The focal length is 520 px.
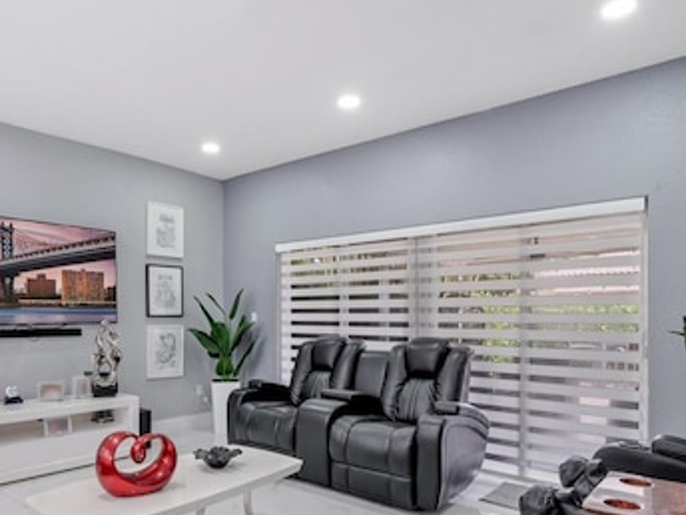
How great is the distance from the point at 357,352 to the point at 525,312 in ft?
4.43

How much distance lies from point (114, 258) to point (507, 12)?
3887 mm

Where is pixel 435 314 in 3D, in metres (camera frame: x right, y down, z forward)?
(0.78, 0.51, 4.62)

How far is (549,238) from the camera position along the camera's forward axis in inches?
163

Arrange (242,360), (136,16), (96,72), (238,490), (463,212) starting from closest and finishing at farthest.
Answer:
(238,490)
(136,16)
(96,72)
(463,212)
(242,360)

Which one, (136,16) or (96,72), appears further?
(96,72)

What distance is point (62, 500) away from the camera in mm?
2043

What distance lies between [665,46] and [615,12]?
632 millimetres

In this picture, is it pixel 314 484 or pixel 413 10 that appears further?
pixel 314 484

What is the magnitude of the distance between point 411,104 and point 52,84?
269cm

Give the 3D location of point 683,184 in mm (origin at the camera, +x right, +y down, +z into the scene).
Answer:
(2155, -439, 3690)

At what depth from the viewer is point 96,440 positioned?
417 centimetres

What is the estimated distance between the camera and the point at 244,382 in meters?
5.87

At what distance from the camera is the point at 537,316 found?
409cm

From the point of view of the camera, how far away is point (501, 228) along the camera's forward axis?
437 cm

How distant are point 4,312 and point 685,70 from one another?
528 centimetres

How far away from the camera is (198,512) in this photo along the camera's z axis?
2.23 m

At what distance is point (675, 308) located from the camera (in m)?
3.64

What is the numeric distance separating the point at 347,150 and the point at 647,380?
321 cm

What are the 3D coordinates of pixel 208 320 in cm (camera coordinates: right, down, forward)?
(-151, 71, 563)

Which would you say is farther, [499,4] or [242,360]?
[242,360]

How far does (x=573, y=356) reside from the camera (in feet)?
12.8

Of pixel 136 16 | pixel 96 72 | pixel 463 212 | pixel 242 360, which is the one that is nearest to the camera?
pixel 136 16
